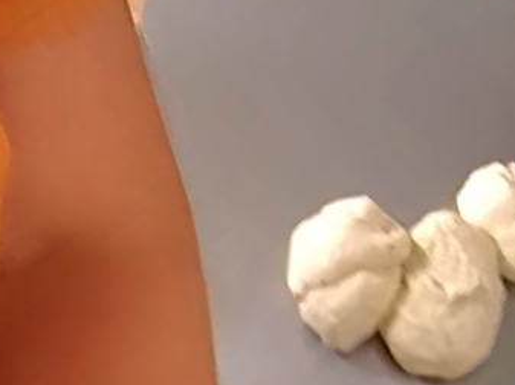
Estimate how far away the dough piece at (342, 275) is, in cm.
52.4
